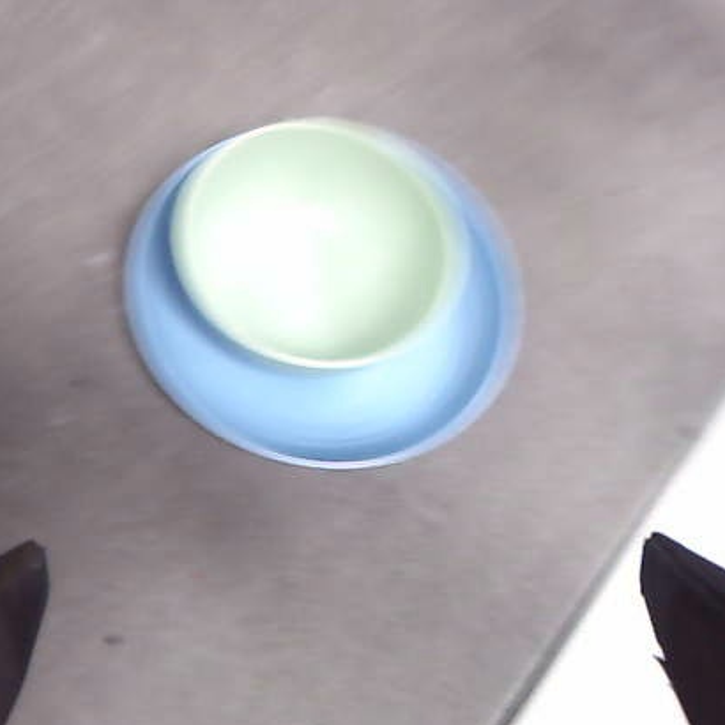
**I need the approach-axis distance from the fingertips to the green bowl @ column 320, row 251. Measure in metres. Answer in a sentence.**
The axial distance from the jaws to the green bowl @ column 320, row 251 is 0.34 m.

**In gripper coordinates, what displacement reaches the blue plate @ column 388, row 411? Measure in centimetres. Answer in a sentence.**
The TCP reaches the blue plate @ column 388, row 411 after a tool-frame translation of 2 cm right, 10 cm down and 28 cm forward.

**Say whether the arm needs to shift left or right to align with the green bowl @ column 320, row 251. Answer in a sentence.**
With the gripper as reference, the green bowl @ column 320, row 251 sits to the left.

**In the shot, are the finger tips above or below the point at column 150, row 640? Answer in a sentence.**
The finger tips appear above the point at column 150, row 640 in the shot.

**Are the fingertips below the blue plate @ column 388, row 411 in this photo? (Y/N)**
Y.

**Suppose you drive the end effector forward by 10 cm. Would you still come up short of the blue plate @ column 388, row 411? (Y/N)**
Y.

